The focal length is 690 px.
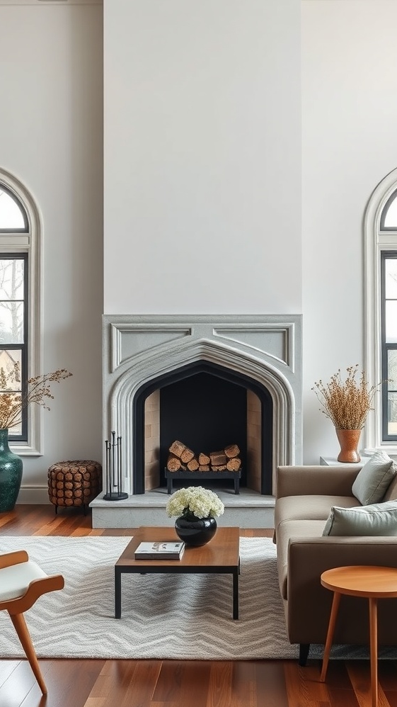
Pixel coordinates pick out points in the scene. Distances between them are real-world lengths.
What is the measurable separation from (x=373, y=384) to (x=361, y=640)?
11.6ft

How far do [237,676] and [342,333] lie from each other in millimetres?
3859

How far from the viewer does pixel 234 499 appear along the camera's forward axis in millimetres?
5654

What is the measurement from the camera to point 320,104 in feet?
20.7

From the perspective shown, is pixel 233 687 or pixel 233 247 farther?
pixel 233 247

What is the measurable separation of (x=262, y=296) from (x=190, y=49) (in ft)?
7.15

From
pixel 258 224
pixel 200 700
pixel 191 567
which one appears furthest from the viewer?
pixel 258 224

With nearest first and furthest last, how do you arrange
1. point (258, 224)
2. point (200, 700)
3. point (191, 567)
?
point (200, 700) < point (191, 567) < point (258, 224)

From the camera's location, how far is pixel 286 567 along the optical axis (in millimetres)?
3221

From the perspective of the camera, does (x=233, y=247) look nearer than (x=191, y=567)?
No

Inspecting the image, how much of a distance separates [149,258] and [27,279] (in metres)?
1.38

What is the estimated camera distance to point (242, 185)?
5824mm

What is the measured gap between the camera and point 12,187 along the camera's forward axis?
641 cm

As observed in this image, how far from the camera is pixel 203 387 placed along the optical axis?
631cm

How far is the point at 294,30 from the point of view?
19.1ft

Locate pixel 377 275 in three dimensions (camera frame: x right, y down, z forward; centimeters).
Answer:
(162, -71, 628)

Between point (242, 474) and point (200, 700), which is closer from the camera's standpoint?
point (200, 700)

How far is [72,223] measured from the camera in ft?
21.0

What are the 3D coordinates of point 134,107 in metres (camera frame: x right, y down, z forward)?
(-0.55, -2.09, 5.87)

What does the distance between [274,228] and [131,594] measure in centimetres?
323

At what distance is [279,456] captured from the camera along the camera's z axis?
18.9 feet

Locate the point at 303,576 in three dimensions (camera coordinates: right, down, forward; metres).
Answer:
(0.45, 0.95, 2.95)

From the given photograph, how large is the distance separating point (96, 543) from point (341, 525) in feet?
8.23
